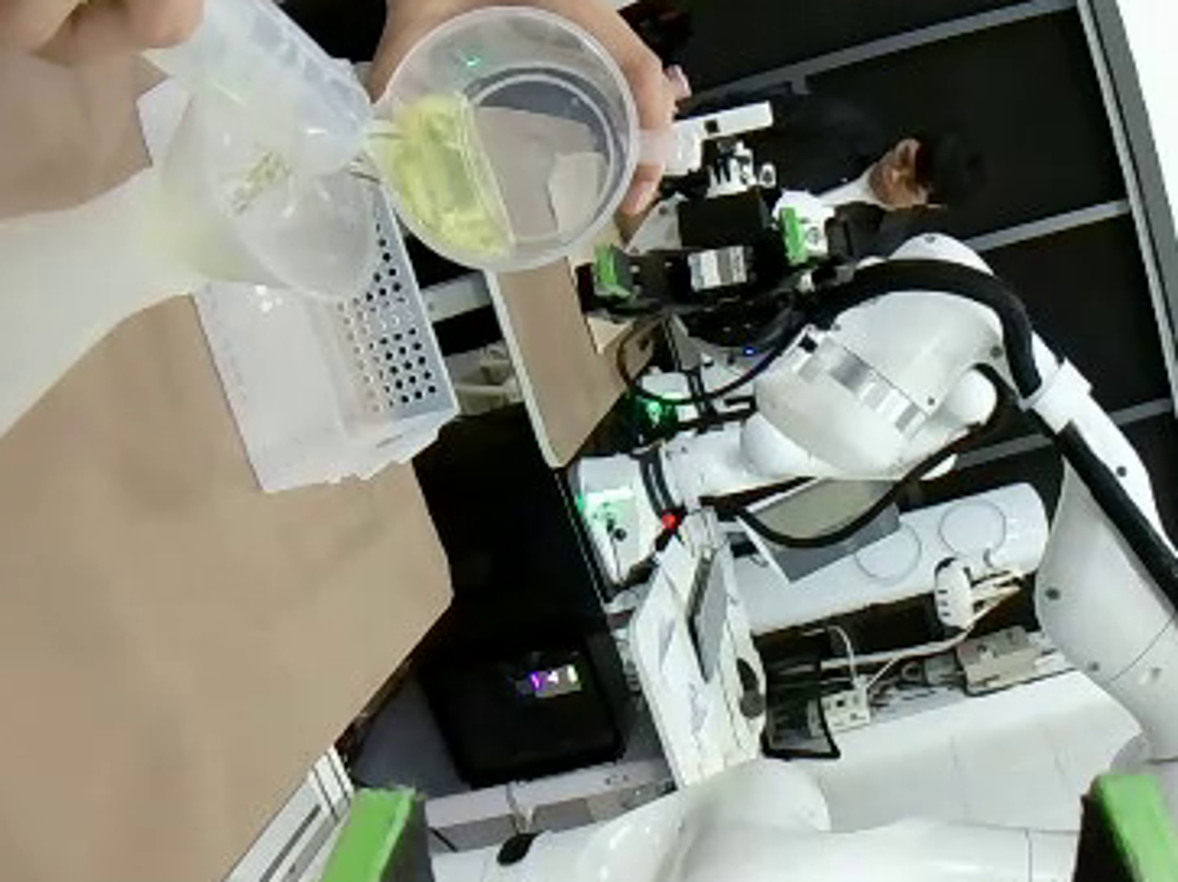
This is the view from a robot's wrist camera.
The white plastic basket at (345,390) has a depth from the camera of 28.1 inches.
